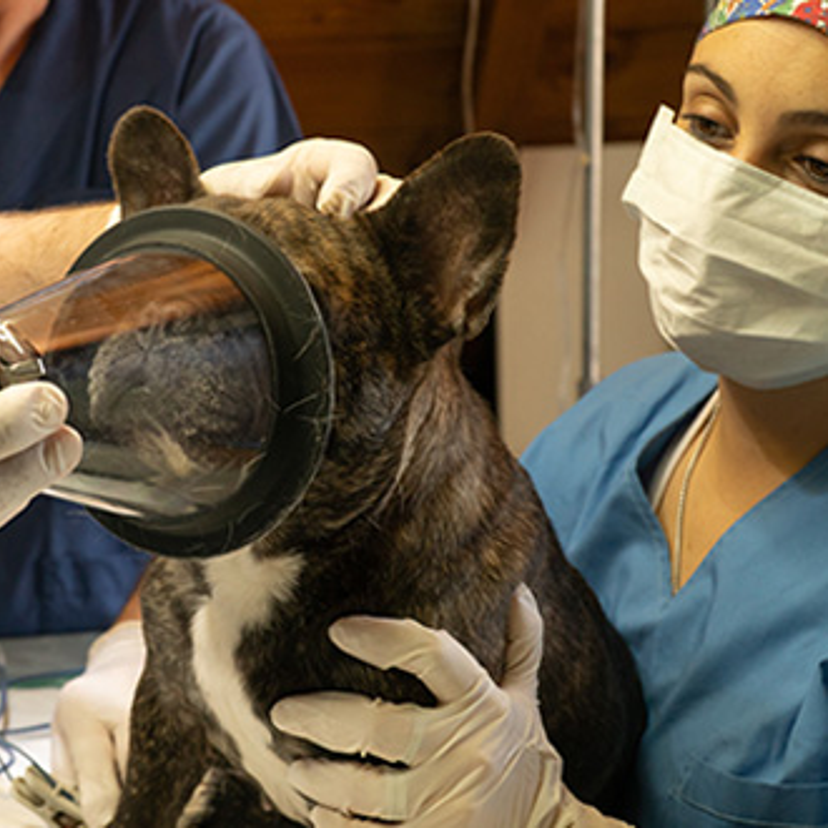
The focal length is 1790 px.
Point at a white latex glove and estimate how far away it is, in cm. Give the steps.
Pixel: (307, 176)
Opposite edges: (201, 174), (397, 181)
Apparent size = sqrt((397 - 201)^2 + (181 - 174)^2) = 196 px
True size ≈ 8.6 cm
Depth = focal length * true size / apparent size = 1790 * 8.6 / 196 = 78.5 cm
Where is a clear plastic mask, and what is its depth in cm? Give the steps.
Pixel: (179, 380)
Opposite edges: (111, 229), (252, 538)
Apparent size = sqrt((252 - 111)^2 + (538 - 229)^2) = 340 px
True size ≈ 11.2 cm
Depth = focal length * true size / apparent size = 1790 * 11.2 / 340 = 59.0 cm
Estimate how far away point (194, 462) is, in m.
0.59
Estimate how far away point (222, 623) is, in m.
0.72
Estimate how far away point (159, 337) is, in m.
0.58
